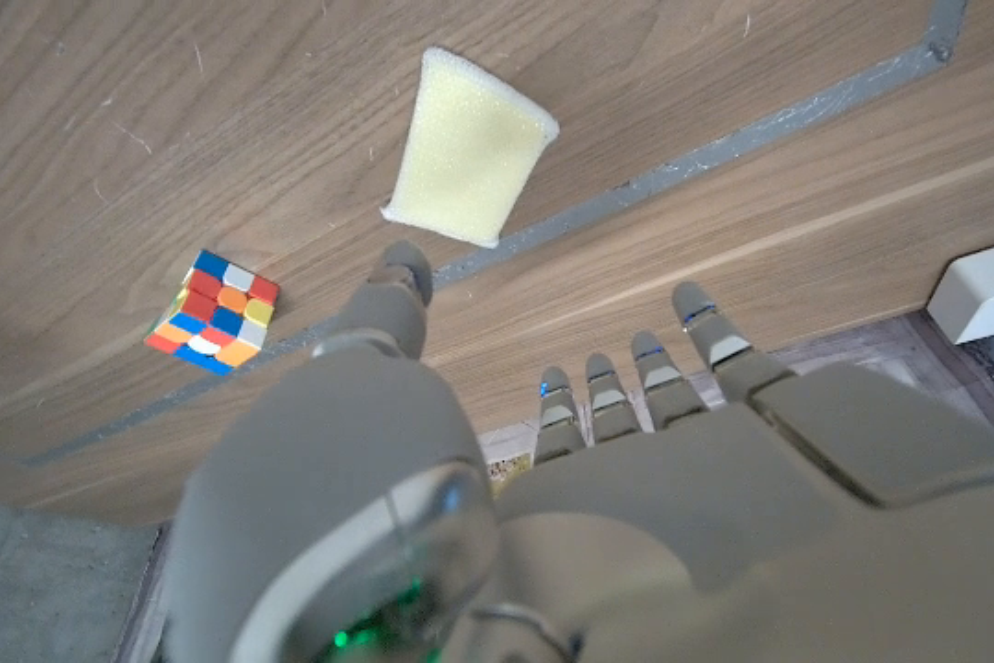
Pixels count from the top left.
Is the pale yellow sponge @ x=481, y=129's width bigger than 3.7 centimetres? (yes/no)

yes

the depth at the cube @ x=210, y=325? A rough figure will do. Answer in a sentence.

The camera sees the cube @ x=210, y=325 at a depth of 29 centimetres.

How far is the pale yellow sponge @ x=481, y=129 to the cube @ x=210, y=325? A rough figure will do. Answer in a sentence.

Between the pale yellow sponge @ x=481, y=129 and the cube @ x=210, y=325, the distance is 23 centimetres.

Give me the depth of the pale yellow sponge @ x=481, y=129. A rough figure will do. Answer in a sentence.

The pale yellow sponge @ x=481, y=129 has a depth from the camera of 23 centimetres.

